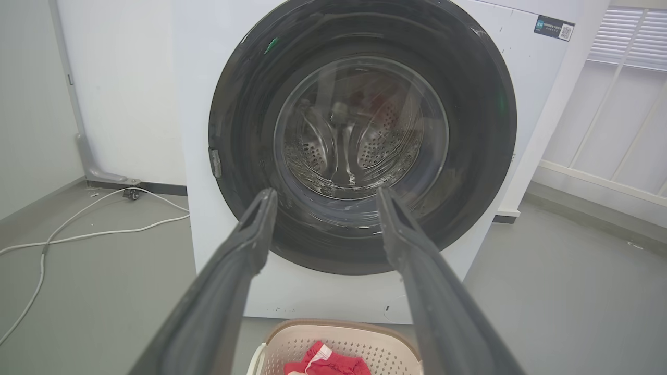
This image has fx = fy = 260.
1. What's the camera's distance to the spot at pixel <146, 124>? Use a full sentence.
The spot at pixel <146, 124> has a depth from the camera of 101 cm.
2. Where along the depth axis is the spot at pixel <510, 261>, counting from the camera? Use a full sentence.
The spot at pixel <510, 261> is at a depth of 101 cm.
3. Give me the depth of the spot at pixel <601, 50>. Use a full sentence.
In camera coordinates, the spot at pixel <601, 50> has a depth of 121 cm.
